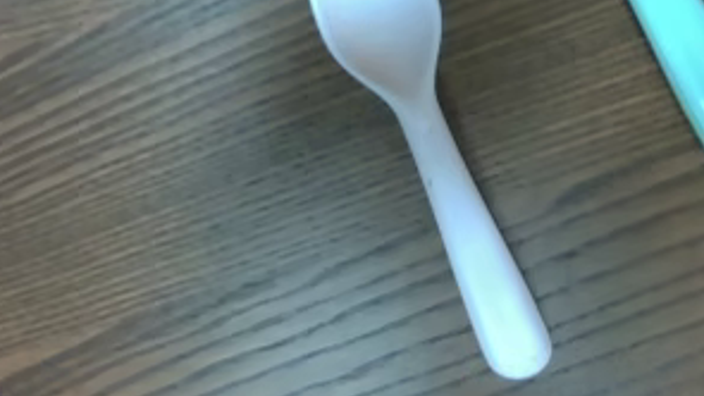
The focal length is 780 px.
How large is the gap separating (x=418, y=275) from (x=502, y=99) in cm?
6.3

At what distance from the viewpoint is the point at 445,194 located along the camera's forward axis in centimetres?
23.0

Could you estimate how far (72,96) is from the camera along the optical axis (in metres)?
0.226

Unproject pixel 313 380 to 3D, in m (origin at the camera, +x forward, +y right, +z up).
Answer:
(0.264, -0.012, -0.061)

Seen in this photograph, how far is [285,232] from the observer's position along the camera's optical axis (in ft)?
0.796

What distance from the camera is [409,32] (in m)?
0.204

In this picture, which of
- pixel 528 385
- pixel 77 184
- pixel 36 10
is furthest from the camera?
pixel 528 385

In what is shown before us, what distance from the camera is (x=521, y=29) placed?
0.711 feet

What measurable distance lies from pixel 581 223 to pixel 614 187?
0.050 feet

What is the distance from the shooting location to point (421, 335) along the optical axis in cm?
25.7

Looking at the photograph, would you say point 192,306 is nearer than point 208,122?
No

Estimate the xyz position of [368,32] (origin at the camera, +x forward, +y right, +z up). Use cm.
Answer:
(20.4, 0.5, 4.4)

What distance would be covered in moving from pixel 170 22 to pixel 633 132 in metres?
0.139

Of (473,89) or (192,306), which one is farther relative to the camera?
(192,306)

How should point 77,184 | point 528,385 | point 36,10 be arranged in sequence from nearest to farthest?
point 36,10 → point 77,184 → point 528,385

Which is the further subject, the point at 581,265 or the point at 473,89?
the point at 581,265

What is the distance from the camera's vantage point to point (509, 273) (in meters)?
0.241

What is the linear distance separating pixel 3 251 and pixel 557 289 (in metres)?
0.176

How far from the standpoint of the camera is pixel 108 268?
24.8 centimetres

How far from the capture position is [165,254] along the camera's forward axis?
0.246 m

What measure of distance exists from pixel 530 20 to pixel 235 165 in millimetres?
96

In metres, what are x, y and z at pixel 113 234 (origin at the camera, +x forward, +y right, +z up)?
(0.243, -0.074, -0.011)

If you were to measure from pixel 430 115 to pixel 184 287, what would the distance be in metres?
0.097
